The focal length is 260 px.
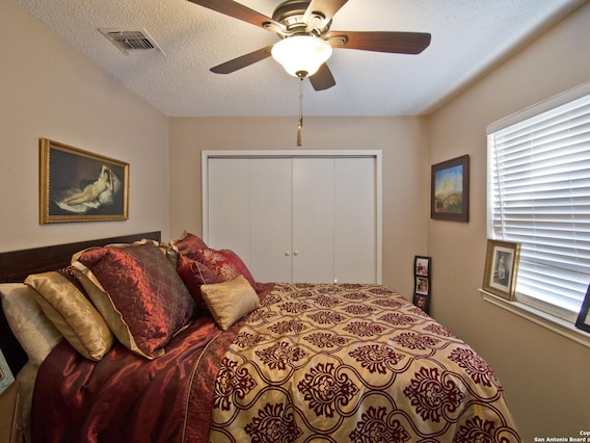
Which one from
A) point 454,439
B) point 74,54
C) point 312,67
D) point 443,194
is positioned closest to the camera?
point 454,439

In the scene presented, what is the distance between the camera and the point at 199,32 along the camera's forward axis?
151cm

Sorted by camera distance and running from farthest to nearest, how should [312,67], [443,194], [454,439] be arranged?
[443,194] → [312,67] → [454,439]

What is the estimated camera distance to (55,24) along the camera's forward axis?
1438 mm

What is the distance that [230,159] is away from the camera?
290cm

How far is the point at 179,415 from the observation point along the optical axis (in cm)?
102

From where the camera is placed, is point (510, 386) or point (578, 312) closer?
point (578, 312)

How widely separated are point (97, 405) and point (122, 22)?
1879 millimetres

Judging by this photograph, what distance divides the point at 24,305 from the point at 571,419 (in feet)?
8.82

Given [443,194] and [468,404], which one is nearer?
[468,404]

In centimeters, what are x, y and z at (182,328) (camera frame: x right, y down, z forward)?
(-62, 58, 142)

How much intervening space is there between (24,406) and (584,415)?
8.48 ft

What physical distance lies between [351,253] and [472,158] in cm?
141

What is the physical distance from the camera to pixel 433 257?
278 centimetres

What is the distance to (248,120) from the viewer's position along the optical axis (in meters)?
2.88

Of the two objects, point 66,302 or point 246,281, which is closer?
point 66,302

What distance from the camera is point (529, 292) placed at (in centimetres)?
167

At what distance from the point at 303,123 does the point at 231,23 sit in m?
1.49

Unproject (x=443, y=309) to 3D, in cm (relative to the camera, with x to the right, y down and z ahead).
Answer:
(144, 86, 258)

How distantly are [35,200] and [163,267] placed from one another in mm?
774

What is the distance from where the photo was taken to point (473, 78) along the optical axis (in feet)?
6.76

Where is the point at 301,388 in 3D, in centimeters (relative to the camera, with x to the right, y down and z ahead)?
(3, 68, 107)

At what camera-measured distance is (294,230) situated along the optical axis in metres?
2.90
